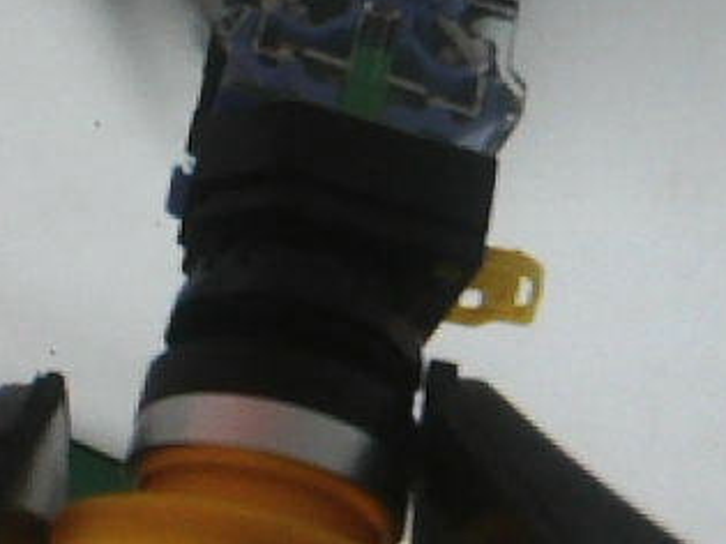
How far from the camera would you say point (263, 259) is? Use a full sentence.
Point (263, 259) sits 11.1 centimetres from the camera.
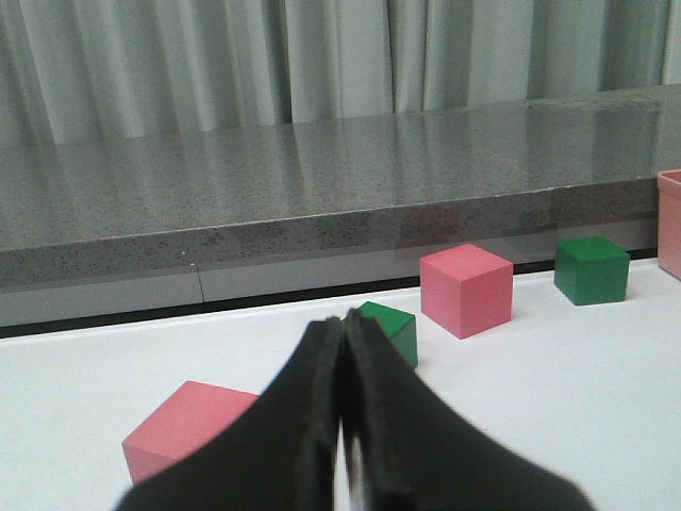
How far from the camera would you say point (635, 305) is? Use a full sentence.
Point (635, 305) sits 49.8 centimetres from the camera.
